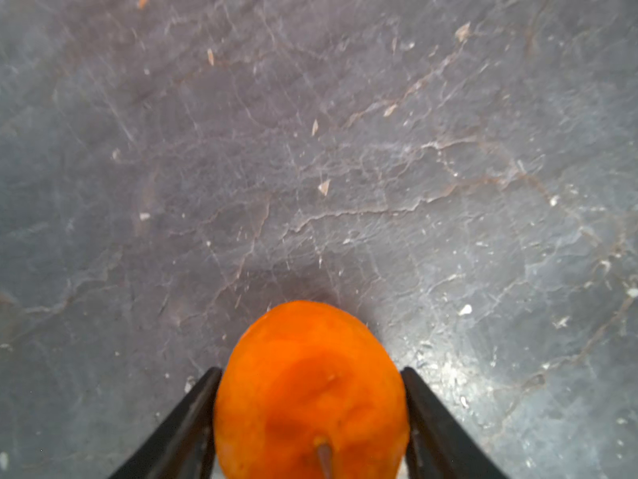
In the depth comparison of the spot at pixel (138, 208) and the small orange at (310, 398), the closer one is the small orange at (310, 398).
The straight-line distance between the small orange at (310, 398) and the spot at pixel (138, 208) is 9.8 cm.
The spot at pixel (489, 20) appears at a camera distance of 11.9 cm.
